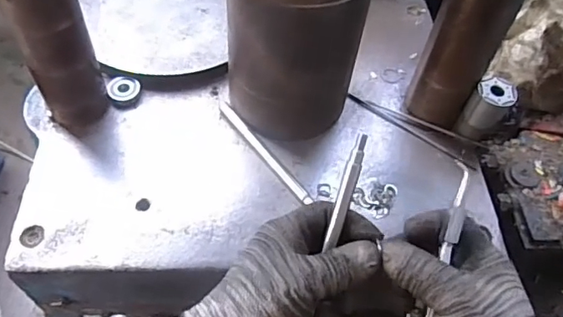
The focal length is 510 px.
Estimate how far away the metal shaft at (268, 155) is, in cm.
53.0
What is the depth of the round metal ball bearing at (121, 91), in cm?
56.6
